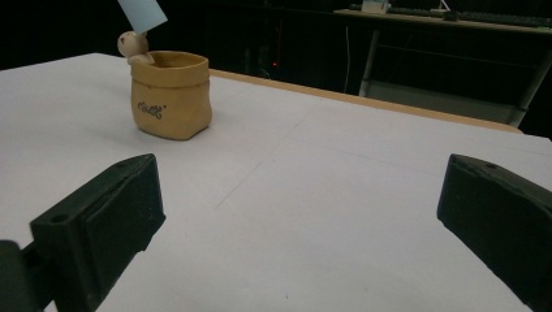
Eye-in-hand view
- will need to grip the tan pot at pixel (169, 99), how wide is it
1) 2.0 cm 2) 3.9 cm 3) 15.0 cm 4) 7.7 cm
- 4)
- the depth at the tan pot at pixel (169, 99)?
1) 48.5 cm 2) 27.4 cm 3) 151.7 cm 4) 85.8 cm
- 2)
